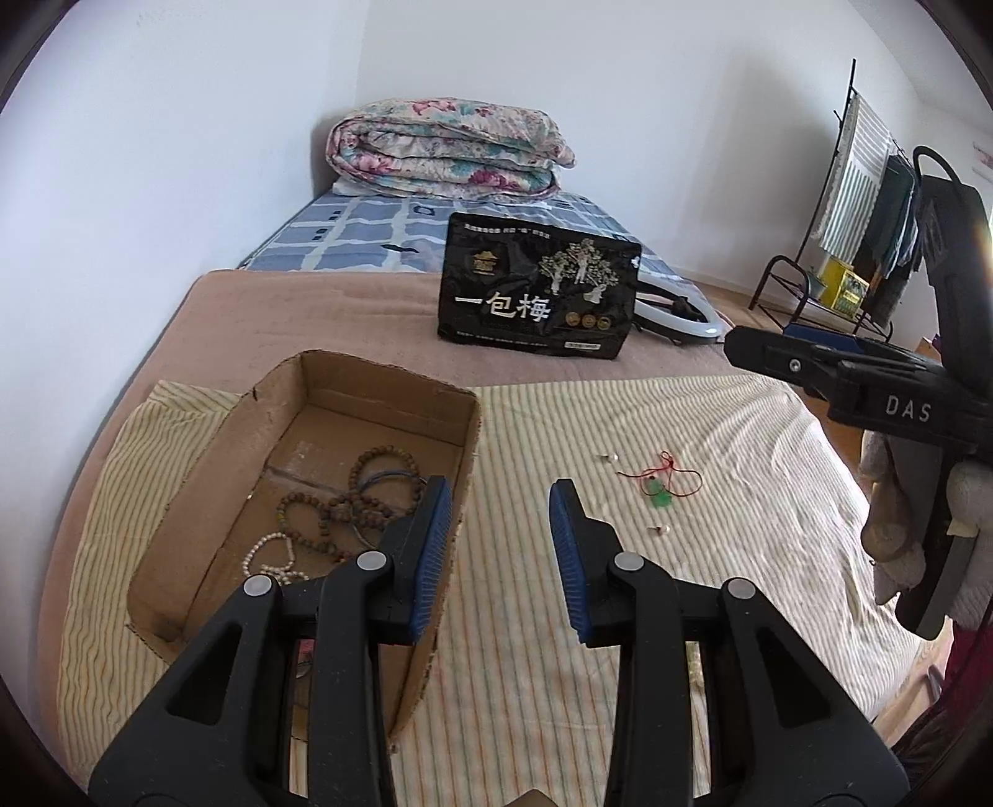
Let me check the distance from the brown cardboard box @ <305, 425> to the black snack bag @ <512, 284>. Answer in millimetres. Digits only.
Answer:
270
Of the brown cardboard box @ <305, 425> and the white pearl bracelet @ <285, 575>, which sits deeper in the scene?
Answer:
brown cardboard box
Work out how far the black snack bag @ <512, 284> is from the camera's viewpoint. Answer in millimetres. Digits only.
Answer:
427
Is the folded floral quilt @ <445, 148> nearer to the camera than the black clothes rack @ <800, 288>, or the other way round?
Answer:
folded floral quilt
